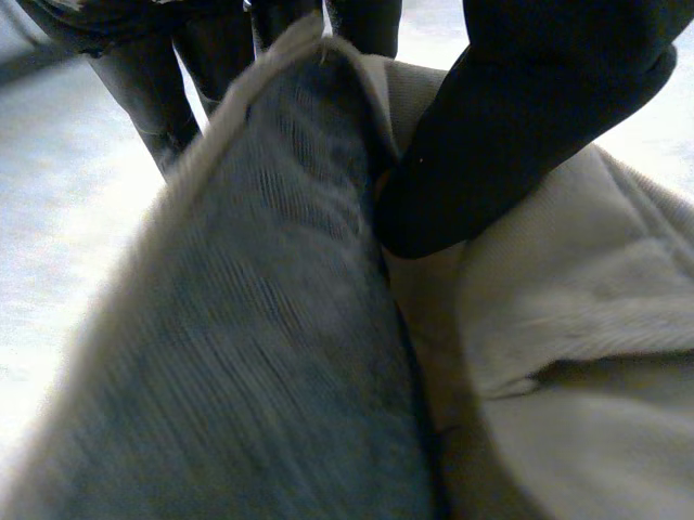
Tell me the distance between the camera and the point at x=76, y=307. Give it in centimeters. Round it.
76 cm.
